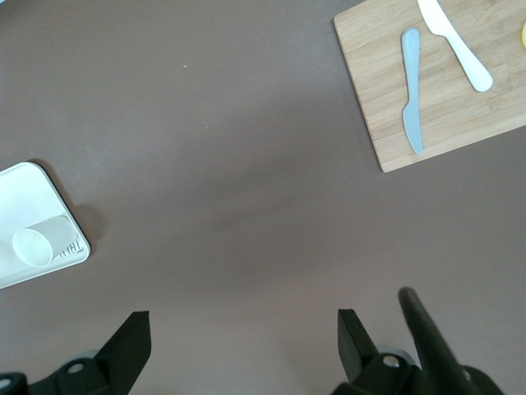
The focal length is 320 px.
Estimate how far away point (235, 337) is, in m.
0.672
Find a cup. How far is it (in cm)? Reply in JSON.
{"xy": [35, 246], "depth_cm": 56.2}
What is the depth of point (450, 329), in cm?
58.9
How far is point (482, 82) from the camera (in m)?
0.431
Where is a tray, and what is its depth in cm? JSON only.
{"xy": [16, 197], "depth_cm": 62.3}
